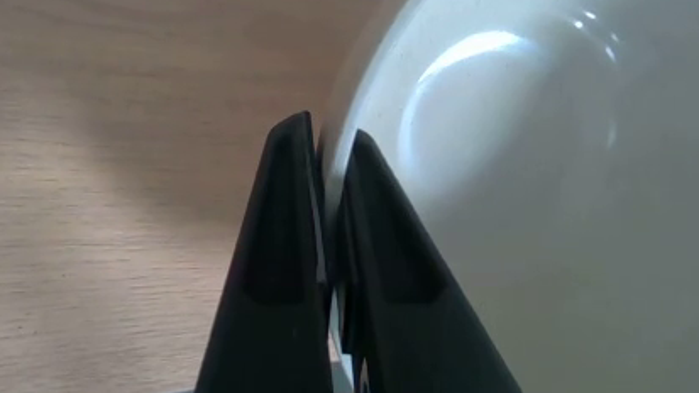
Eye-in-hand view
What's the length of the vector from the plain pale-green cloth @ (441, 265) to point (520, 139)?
Not in this picture
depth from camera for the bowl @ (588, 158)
7.4 inches
